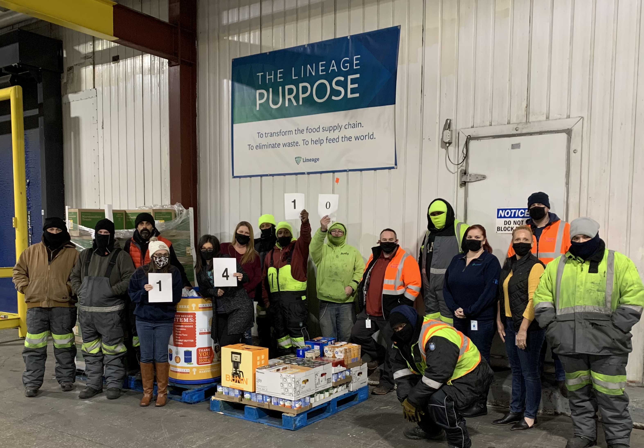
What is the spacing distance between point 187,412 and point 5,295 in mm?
7801

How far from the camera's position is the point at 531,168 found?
5.82 metres

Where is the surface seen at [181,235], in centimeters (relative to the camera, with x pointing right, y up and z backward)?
(-182, -15, -683)

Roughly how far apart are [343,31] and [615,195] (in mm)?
3988

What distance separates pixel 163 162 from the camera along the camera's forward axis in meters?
8.99

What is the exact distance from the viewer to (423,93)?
656cm

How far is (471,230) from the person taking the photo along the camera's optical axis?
5.23 m

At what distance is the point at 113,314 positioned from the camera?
225 inches

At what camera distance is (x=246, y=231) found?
20.5 ft

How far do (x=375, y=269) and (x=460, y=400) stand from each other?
2.22 m

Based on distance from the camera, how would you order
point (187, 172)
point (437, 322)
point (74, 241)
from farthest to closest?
point (187, 172) > point (74, 241) > point (437, 322)

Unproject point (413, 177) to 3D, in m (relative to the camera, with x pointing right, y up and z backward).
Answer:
(1.16, 0.59, -6.64)

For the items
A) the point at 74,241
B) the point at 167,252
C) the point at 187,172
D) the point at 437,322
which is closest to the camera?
the point at 437,322

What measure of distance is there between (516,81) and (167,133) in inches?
223

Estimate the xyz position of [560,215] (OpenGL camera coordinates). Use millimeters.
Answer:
(2562, 93, -5633)

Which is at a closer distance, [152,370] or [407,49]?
[152,370]

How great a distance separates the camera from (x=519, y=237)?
4.75 meters

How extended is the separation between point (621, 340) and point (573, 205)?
195 centimetres

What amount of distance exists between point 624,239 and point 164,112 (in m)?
7.07

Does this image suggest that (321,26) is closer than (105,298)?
No

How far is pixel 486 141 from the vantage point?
6.11 m

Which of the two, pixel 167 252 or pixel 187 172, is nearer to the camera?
pixel 167 252

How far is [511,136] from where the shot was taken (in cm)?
595
